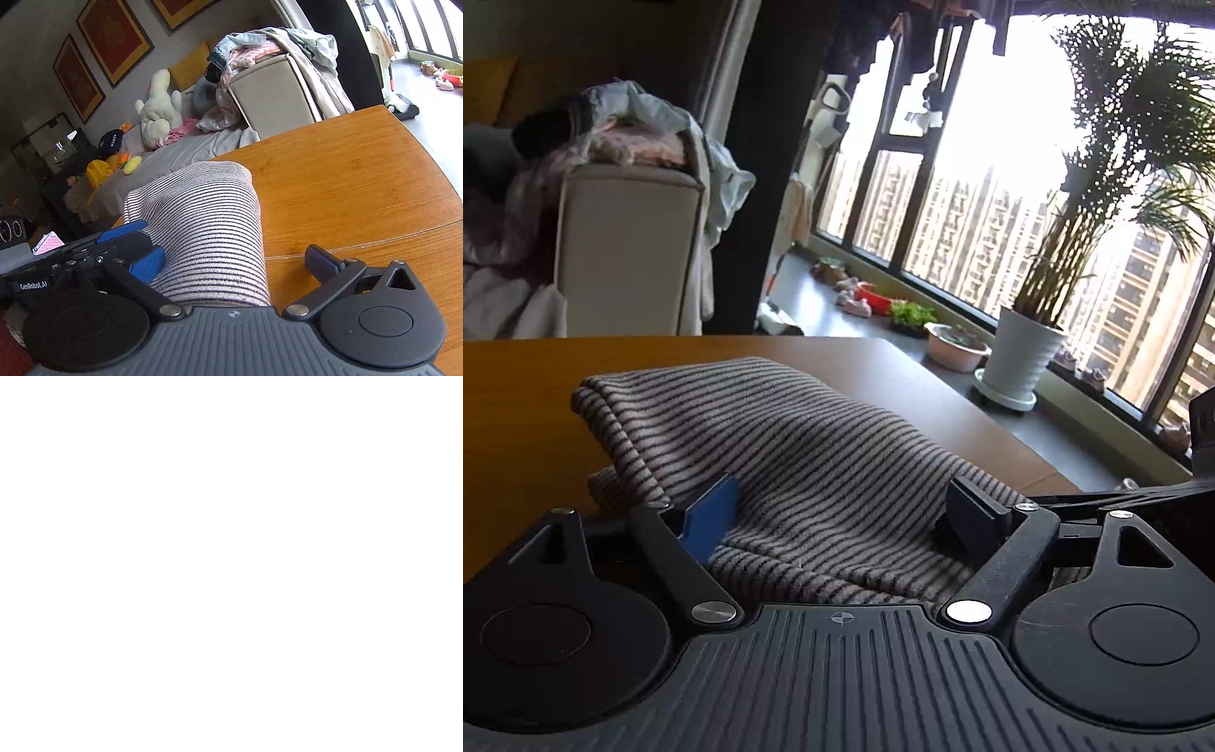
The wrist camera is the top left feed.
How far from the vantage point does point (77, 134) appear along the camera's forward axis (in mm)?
2307

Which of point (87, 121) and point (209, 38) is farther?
point (87, 121)

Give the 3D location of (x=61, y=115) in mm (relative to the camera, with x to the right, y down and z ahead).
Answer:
(-2481, -1159, 2176)

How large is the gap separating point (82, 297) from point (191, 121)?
1.44 m

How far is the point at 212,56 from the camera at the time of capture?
2.120 feet

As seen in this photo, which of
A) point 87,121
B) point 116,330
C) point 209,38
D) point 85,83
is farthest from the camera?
point 87,121

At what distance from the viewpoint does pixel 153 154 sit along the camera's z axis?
136.3 centimetres

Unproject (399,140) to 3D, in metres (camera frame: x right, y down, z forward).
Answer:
(0.192, -0.064, 0.192)

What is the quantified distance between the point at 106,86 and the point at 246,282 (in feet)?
8.04

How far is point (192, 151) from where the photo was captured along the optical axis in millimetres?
947

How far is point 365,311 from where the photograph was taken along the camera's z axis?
47mm

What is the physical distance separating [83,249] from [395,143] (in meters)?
0.36

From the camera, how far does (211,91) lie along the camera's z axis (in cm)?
123.2

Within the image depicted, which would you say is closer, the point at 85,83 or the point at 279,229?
the point at 279,229

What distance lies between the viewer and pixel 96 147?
7.811ft

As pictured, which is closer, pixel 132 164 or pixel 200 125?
pixel 200 125

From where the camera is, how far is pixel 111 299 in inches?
2.20

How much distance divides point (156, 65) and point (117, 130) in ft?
2.59

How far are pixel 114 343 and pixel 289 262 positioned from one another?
14.2 cm

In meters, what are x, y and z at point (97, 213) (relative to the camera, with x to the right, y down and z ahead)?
(-1.225, 0.155, 1.646)

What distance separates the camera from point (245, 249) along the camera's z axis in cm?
12.7

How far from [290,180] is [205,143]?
0.75m

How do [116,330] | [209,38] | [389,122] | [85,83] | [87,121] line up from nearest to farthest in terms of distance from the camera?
[116,330], [389,122], [209,38], [85,83], [87,121]
